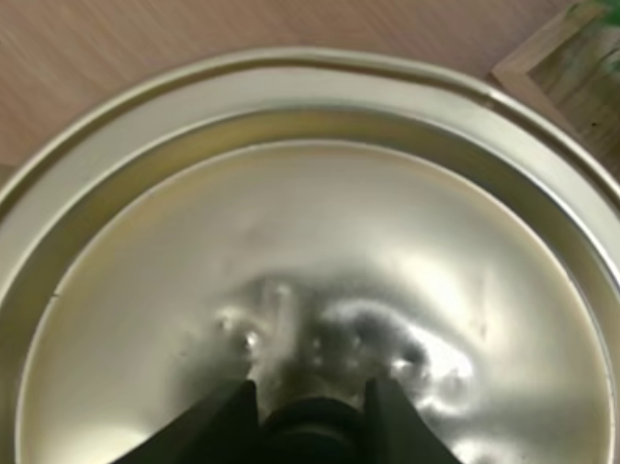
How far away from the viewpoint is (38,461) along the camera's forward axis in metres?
0.143

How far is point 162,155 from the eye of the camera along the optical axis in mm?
138

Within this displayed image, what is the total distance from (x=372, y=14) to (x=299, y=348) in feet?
0.421

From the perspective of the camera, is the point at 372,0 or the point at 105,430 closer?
the point at 105,430

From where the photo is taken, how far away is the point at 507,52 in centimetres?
20.9

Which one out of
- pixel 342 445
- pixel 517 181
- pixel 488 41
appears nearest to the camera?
pixel 342 445

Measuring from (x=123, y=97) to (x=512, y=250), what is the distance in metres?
0.091

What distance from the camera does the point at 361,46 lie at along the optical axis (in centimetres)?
21.3

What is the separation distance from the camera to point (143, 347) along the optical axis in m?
0.142

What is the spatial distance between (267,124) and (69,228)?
0.048 m

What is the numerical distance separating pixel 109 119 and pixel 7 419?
70mm

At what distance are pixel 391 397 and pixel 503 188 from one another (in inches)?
2.10

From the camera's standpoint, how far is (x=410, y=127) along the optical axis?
0.134 m

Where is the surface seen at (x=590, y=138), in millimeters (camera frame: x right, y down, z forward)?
(94, -31, 197)

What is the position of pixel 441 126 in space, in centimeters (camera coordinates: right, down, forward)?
(2.9, -2.3, 13.2)

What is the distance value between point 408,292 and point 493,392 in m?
0.030

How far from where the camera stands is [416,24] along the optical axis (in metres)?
0.212

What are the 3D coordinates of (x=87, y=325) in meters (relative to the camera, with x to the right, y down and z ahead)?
(-0.050, 0.021, 0.143)

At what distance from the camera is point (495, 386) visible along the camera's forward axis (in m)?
0.135

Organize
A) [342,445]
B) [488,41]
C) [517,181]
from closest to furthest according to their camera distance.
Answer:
[342,445] → [517,181] → [488,41]

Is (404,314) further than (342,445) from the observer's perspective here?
Yes

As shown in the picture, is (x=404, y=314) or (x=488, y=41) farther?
(x=488, y=41)

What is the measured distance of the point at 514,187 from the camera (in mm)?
134
